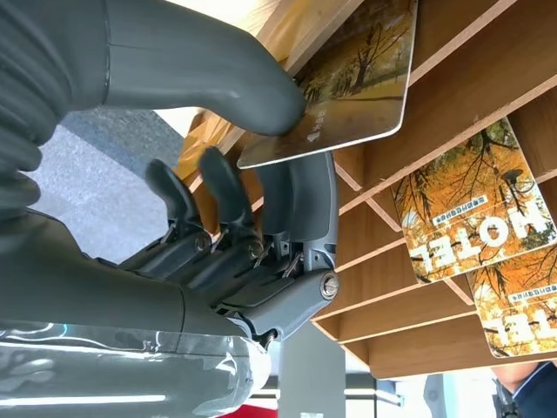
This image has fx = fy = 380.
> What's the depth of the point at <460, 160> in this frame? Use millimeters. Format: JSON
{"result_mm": 131}
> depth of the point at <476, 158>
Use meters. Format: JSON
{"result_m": 0.13}
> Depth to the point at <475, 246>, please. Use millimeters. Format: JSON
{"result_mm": 123}
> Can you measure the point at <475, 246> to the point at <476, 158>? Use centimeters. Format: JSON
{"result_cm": 3}
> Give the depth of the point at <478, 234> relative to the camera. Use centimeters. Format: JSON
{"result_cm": 12}
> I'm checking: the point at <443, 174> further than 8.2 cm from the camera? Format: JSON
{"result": true}
